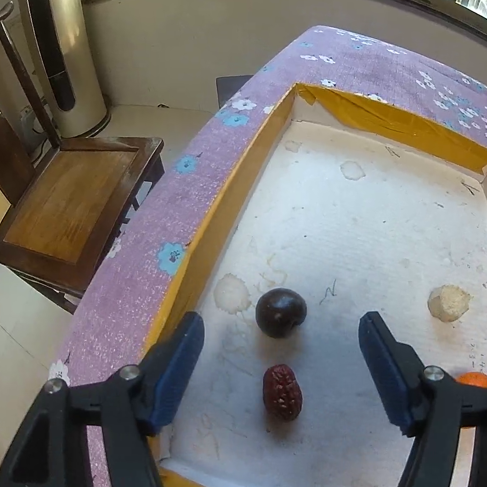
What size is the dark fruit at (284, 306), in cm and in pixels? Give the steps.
Physical size: about 2.7 cm
Opposite edges: (260, 328), (298, 294)
Size in the image = sqrt((298 - 260)^2 + (328 - 294)^2) = 51 px
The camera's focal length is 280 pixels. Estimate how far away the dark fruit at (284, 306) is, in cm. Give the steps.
Distance = focal length * physical size / size in the image = 280 * 2.7 / 51 = 14.8 cm
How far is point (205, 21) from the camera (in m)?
1.033
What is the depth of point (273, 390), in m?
0.123
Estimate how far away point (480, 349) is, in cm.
15.2
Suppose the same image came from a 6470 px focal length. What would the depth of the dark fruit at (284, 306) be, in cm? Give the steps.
Distance = focal length * physical size / size in the image = 6470 * 2.7 / 51 = 342.5 cm
